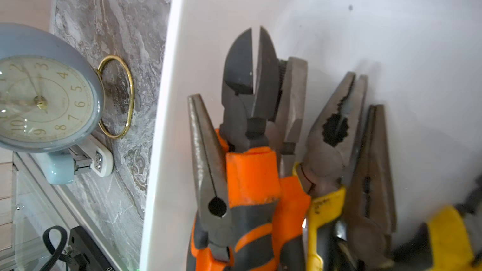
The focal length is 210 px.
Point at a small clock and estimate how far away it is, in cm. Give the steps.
Position in the image: (33, 85)
Opposite edges: (34, 28), (34, 152)
Apparent size = 152 − 28 = 124 px
Actual size ≈ 8.7 cm
Depth = focal length × actual size / apparent size = 210 × 8.7 / 124 = 14.7 cm
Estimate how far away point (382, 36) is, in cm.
10.1
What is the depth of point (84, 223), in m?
0.281
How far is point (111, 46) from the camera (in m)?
0.201
